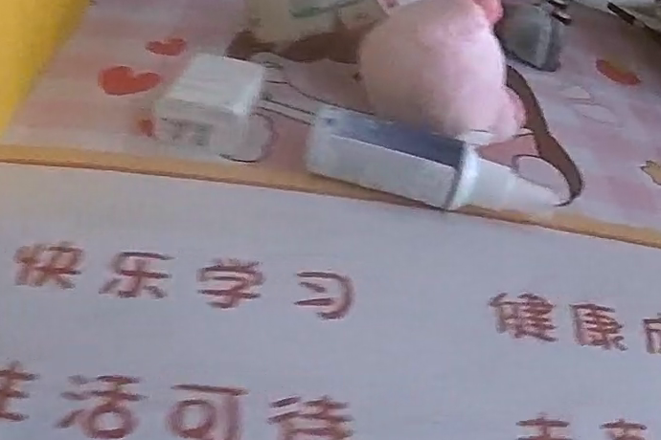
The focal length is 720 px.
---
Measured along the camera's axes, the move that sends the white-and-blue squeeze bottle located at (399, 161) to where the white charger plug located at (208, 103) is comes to 3.4 inches left, 1.2 inches up and 0.4 inches forward.
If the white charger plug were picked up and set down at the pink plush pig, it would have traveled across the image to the right.
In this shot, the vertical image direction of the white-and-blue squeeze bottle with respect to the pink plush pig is down.
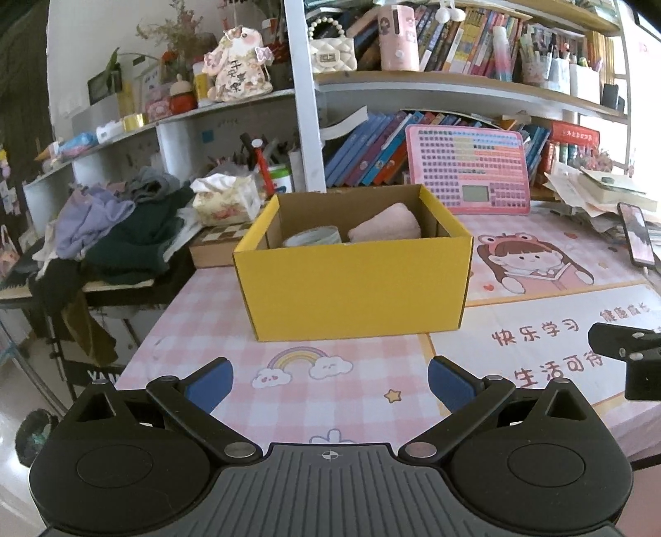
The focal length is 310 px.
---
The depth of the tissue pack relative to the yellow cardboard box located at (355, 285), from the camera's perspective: farther.
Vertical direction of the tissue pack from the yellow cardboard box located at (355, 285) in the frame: up
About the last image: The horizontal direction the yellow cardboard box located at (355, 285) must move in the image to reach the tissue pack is left.
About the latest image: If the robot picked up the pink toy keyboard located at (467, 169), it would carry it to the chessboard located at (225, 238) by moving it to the left in the frame.
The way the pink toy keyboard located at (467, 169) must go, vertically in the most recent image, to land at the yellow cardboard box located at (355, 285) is down.
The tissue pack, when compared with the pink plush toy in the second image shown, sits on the left.
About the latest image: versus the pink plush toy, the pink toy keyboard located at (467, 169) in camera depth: farther
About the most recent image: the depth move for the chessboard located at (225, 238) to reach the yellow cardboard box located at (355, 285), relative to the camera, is closer
